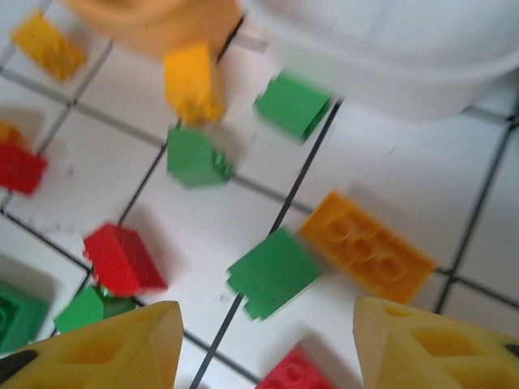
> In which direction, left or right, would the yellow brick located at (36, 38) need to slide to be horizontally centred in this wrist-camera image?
right
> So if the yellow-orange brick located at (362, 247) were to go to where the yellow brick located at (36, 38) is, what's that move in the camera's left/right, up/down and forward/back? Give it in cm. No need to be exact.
left: 23 / up: 15 / forward: 8
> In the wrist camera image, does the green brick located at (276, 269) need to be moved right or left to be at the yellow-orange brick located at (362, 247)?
right
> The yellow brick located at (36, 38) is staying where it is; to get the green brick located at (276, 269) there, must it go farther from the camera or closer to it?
farther
